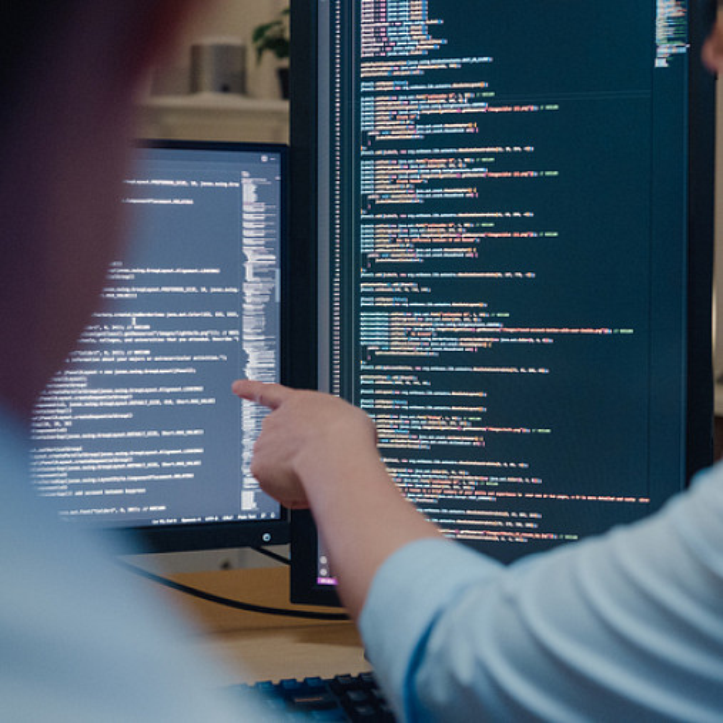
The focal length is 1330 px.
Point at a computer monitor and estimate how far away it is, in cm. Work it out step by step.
Location: (176, 358)
Opposite edges: (139, 549), (224, 144)
Span in pixels = sqrt((224 - 139)^2 + (549 - 144)^2) = 414 px
Actual span ≈ 33.0 cm
Distance = focal length * actual span / span in pixels = 1330 * 33.0 / 414 = 106.0 cm
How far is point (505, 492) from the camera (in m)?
1.054
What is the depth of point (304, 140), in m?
1.070
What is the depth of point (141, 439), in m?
1.059
